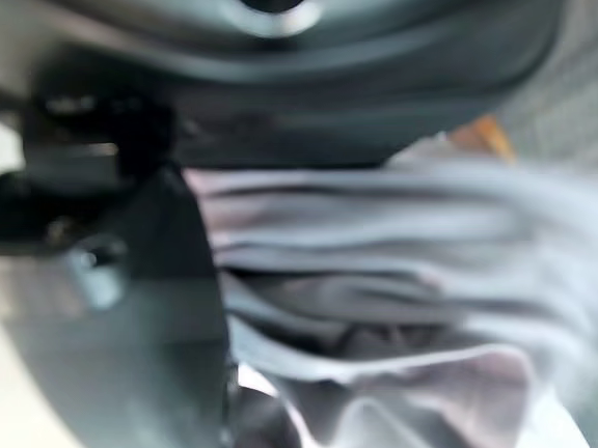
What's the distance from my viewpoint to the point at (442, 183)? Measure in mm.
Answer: 115 mm
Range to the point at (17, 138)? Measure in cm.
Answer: 4.7 cm
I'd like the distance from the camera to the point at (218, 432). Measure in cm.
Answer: 7.2 cm
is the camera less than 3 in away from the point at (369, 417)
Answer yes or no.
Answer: no
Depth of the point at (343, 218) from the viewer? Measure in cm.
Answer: 10.3 cm
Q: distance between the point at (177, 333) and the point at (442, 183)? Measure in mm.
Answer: 101 mm
